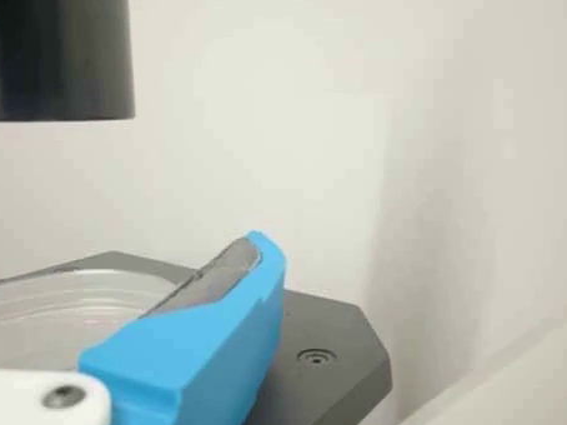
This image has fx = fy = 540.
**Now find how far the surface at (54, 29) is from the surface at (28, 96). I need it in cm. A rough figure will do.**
Straight line: 2 cm.

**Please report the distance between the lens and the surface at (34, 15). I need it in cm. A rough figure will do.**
Somewhere near 14 cm.

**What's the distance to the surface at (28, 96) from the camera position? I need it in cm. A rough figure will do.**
Approximately 15 cm.

